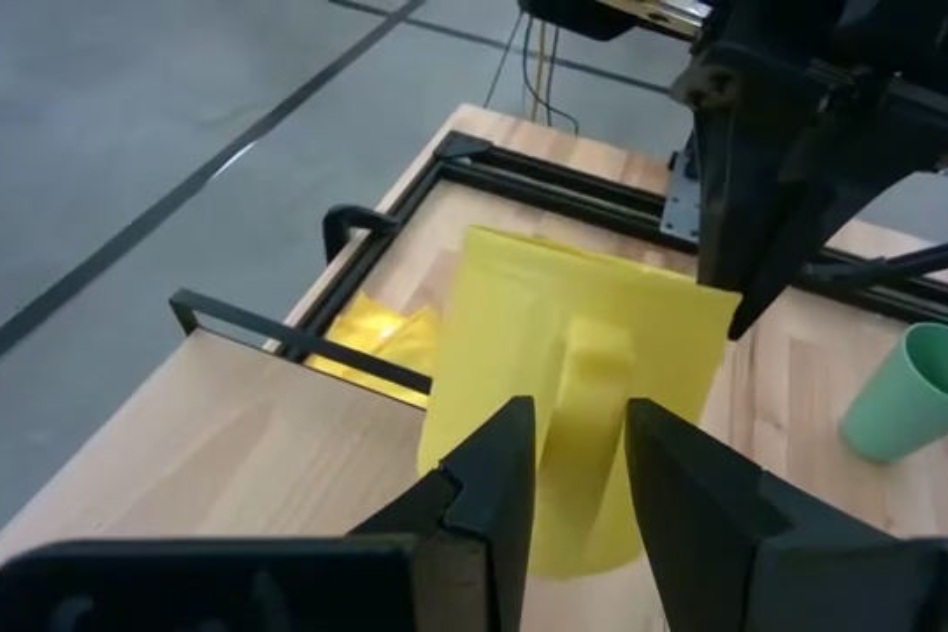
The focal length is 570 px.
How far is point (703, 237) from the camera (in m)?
0.178
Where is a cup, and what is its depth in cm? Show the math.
Location: (920, 402)
Edges: (894, 348), (940, 435)
Apparent span = sqrt((940 - 894)^2 + (435 - 348)^2) = 98 px
True span: about 7.9 cm
Distance from the camera = focal length * true span / apparent span = 570 * 7.9 / 98 = 45.9 cm
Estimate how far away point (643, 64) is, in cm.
294.3
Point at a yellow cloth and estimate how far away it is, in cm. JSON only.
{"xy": [585, 330], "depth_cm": 12.6}
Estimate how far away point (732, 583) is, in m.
0.063
